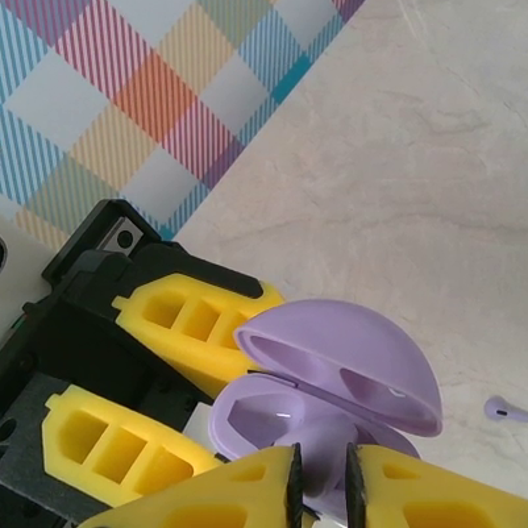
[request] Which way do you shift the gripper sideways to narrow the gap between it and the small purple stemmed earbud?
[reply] Right
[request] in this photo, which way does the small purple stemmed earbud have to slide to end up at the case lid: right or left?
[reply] Left
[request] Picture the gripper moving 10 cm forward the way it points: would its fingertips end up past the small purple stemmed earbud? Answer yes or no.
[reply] No
